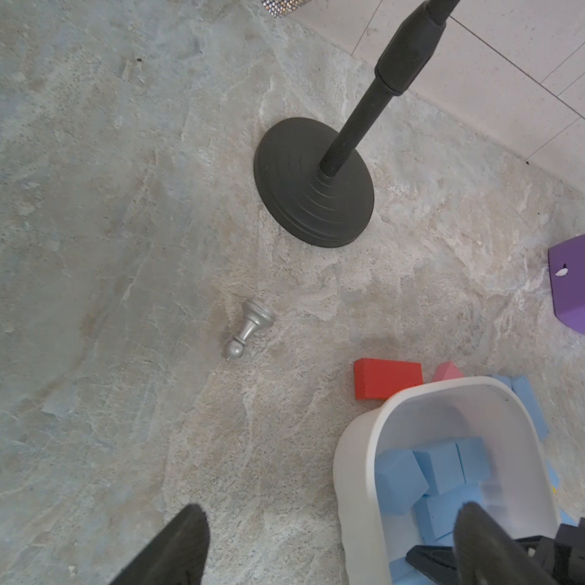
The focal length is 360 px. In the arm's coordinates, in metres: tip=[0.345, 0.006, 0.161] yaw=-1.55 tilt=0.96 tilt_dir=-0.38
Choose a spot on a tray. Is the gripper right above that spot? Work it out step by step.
Tray: pixel (357, 476)
Going straight down, the gripper lands at: (215, 488)
Gap right in the picture ≈ 0.069 m
Gap up in the picture ≈ 0.007 m
Picture right, in the arm's axes = (cos(yaw), sin(yaw)) = (cos(-1.55), sin(-1.55)) = (0.021, -1.000)
Picture up, in the arm's axes = (-sin(yaw), cos(yaw)) = (1.000, 0.021)
Move = gap right · picture right + gap up · picture up = 0.069 · (0.021, -1.000) + 0.007 · (1.000, 0.021) = (0.008, -0.069) m
Goal = tip + move = (0.345, 0.006) + (0.008, -0.069) = (0.353, -0.063) m
Length of the move = √(0.008² + (-0.069)²) = 0.069 m
Lined up (within 0.02 m)? 0.069 ≥ 0.02, so no
